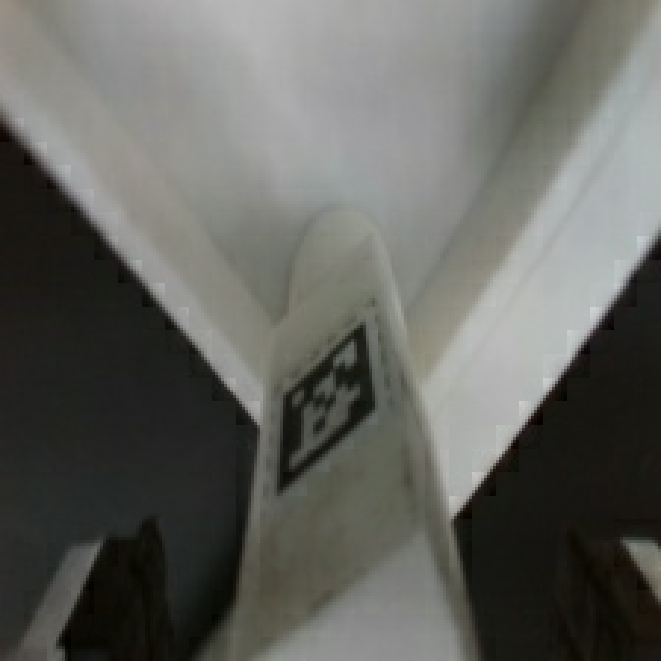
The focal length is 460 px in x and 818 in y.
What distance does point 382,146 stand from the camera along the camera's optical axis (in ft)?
0.453

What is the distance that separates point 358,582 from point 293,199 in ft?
0.292

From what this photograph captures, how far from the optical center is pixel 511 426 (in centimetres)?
13.4

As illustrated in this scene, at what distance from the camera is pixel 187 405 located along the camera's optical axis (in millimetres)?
160

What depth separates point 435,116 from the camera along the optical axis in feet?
0.448

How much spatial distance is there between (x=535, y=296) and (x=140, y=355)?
122 mm

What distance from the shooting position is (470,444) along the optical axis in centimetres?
13.5

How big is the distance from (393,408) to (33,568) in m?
0.162

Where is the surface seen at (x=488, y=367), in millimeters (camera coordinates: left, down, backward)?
(-42, 7, -129)

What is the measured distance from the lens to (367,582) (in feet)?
0.207

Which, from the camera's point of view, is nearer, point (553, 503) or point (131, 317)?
point (131, 317)

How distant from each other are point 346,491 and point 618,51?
0.094m

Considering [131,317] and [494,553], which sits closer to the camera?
[131,317]

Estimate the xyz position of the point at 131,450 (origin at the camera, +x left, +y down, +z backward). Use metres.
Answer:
(0.071, 0.025, -0.164)

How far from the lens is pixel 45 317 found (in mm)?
150

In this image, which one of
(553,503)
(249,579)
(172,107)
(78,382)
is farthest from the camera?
(553,503)

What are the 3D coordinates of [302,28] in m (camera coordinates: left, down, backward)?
(0.009, -0.046, -0.129)

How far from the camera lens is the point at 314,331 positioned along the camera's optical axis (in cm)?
11.2

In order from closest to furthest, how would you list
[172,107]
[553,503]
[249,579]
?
[249,579] → [172,107] → [553,503]

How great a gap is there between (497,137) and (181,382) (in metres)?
0.110

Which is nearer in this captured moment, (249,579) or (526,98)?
(249,579)

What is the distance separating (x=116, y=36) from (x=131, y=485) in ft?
0.287

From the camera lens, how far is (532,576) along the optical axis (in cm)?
18.6
